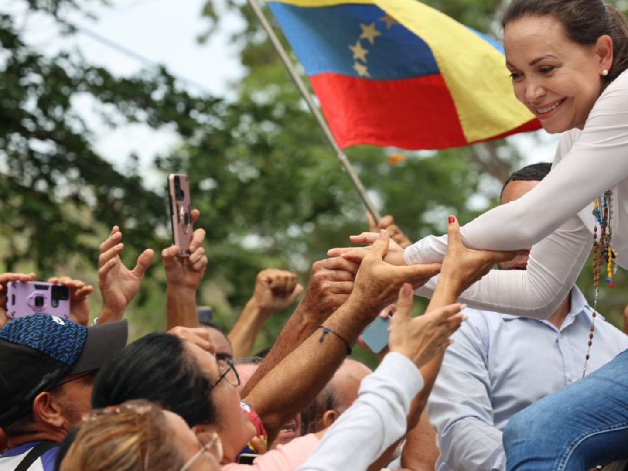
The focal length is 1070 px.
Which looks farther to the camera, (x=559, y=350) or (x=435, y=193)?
(x=435, y=193)

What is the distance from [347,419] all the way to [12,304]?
240 cm

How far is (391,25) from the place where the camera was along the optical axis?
662 centimetres

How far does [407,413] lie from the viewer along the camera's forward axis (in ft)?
9.48

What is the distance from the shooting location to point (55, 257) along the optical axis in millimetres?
9402

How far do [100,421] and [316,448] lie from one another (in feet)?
1.87

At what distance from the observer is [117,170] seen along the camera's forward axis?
942cm

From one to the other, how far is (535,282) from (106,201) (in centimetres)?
621

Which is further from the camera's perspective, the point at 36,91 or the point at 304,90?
the point at 36,91

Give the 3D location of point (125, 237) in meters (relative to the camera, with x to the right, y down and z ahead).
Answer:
(-1.58, 0.02, 9.02)

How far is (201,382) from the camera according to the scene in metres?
3.15

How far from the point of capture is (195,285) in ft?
16.8

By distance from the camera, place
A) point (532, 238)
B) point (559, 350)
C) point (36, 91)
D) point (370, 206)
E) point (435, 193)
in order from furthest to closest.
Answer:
point (435, 193)
point (36, 91)
point (370, 206)
point (559, 350)
point (532, 238)

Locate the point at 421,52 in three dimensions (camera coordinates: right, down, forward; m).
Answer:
(0.65, -1.12, 6.52)

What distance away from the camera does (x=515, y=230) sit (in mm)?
3217

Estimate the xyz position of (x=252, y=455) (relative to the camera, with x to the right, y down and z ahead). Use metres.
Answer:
(-0.20, 0.73, 3.56)

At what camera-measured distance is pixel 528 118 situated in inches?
239

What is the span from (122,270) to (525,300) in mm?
2006

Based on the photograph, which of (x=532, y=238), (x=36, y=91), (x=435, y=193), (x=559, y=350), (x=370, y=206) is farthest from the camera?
(x=435, y=193)

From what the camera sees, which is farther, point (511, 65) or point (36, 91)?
point (36, 91)

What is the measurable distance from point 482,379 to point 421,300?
10049mm

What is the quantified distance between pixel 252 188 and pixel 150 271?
4.04ft

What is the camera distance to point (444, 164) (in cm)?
1652
